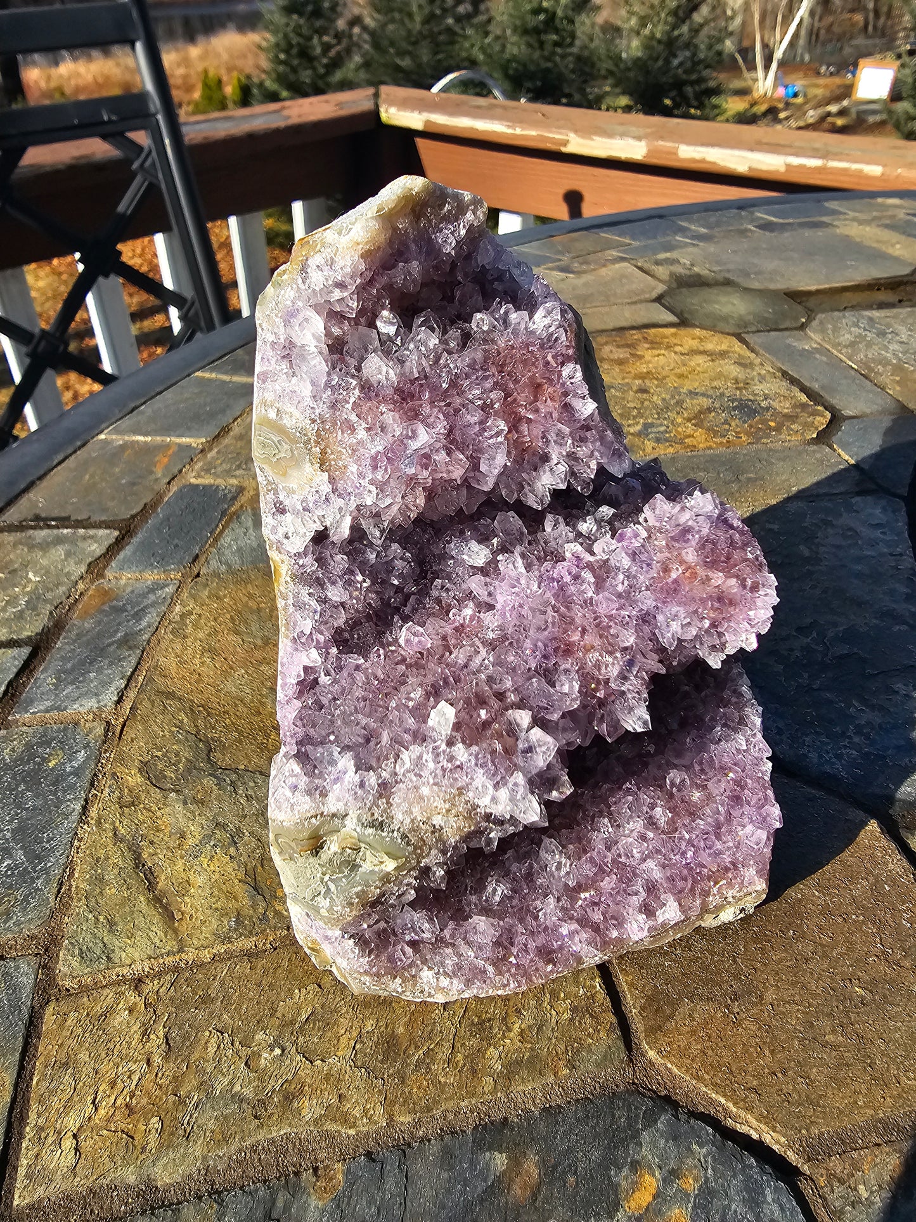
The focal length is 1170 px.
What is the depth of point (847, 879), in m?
0.82
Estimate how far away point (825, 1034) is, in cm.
75.8
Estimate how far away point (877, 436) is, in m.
1.24
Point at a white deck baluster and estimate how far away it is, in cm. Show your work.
Position in the image: (113, 325)
Edges: (78, 255), (125, 373)
Span in the image = √((125 - 78)² + (373 - 255)²) = 127 px
True span ≈ 22.0 cm
Distance = focal length · true span / span in the image = 1170 · 22.0 / 127 = 202.7 cm
